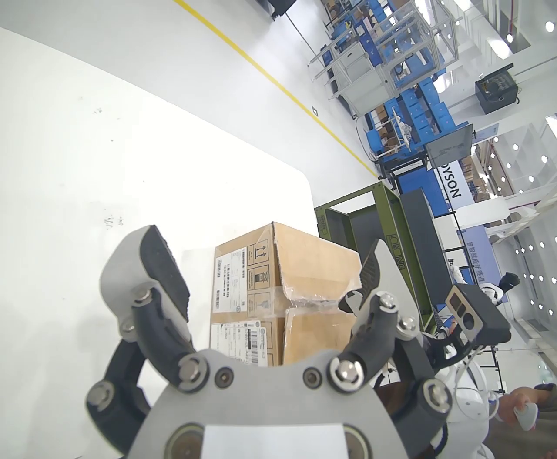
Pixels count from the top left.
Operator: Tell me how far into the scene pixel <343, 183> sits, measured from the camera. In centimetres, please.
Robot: 296.9
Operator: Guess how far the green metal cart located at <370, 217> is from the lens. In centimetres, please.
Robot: 130.6
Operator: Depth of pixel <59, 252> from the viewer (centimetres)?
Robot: 25.0
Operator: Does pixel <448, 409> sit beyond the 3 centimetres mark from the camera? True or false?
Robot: true
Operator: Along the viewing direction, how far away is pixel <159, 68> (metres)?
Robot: 1.192
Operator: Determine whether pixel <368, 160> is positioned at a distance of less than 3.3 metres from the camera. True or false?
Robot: false
